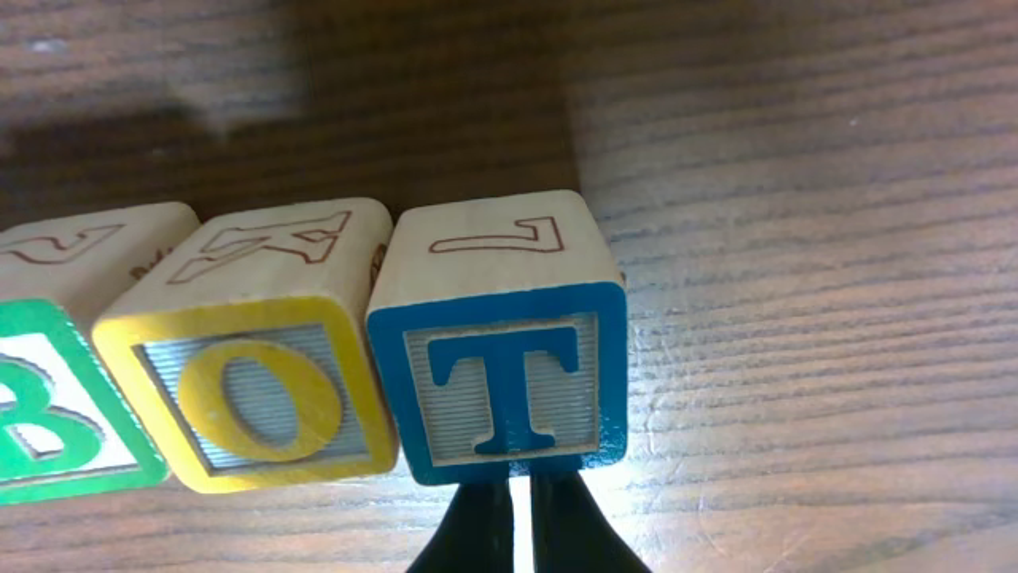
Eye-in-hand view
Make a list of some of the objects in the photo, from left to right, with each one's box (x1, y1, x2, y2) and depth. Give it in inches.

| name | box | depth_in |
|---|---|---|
| green letter block | [0, 299, 167, 505] | 2.5 |
| yellow letter block | [94, 199, 398, 493] | 2.4 |
| blue letter block | [367, 194, 627, 485] | 2.4 |

